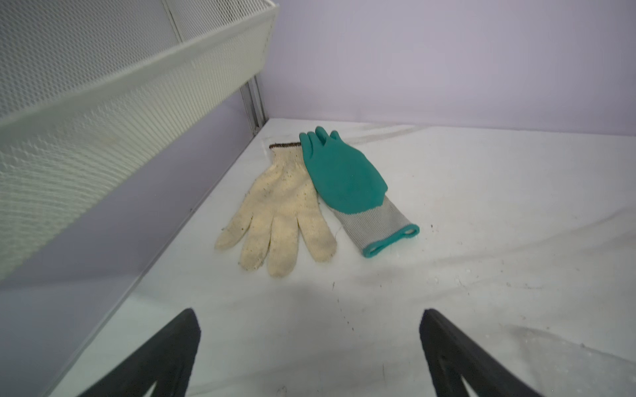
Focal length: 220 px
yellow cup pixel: Not in the image
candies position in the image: Candies not visible
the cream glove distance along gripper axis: 173 mm
